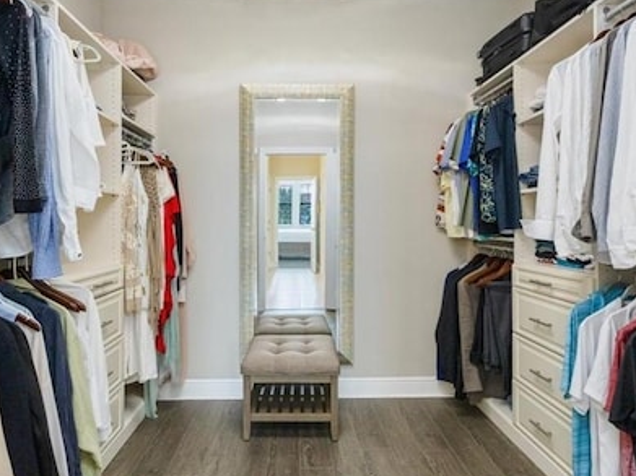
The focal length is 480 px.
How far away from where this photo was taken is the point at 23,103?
1.28 metres

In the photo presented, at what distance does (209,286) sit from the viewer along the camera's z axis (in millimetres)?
3106

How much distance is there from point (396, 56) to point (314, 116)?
66 centimetres

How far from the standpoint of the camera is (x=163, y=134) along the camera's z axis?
10.0 ft

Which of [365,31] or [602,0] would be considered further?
[365,31]

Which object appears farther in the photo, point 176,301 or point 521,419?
point 176,301

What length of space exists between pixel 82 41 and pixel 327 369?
1.91 metres

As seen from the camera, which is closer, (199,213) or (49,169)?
(49,169)

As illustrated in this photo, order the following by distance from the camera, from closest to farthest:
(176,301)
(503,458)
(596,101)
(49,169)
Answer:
(49,169) → (596,101) → (503,458) → (176,301)

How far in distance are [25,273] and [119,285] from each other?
21.4 inches

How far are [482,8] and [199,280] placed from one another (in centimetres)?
256

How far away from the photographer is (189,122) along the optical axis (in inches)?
120

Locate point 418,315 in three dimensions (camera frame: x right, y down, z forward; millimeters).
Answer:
(652, 504, 3179)

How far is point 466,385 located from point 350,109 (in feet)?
5.91

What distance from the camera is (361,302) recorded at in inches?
125

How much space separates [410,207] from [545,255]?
1023mm

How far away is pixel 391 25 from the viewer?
309 centimetres

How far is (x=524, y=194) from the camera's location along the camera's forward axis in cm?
243

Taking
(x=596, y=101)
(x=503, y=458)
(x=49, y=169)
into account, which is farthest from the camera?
(x=503, y=458)

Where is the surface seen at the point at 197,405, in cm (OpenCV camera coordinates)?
(-75, 103, 299)

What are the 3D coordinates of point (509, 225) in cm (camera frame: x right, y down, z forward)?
(98, -7, 250)

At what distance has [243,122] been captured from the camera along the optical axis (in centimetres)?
304

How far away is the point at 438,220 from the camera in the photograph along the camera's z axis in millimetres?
3138
